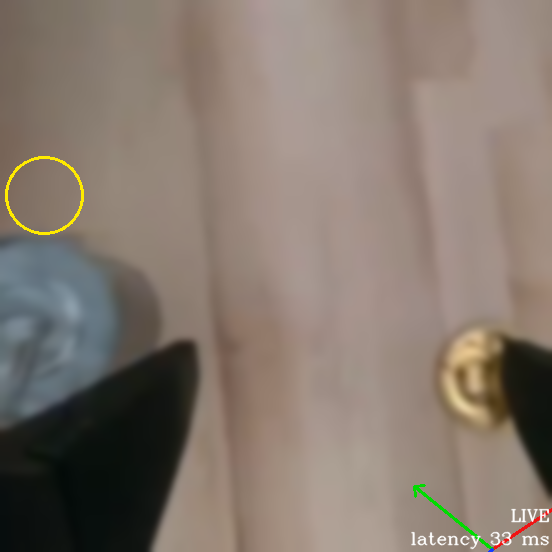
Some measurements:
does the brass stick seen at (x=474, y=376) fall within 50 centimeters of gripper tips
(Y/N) Y.
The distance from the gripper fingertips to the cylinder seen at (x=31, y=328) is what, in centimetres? 14.8
